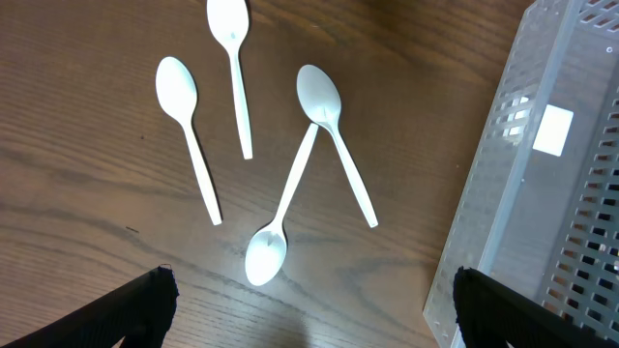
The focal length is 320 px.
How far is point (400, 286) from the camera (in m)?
0.310
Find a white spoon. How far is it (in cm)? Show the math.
Position in the image: (316, 91)
Edges: (304, 67), (371, 201)
Apparent span = √((371 - 304)² + (201 - 67)²) = 150 px
Physical span ≈ 14.4 cm
Depth = focal length · physical span / apparent span = 320 · 14.4 / 150 = 30.7 cm
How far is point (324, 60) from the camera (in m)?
0.301
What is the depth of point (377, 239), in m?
0.308
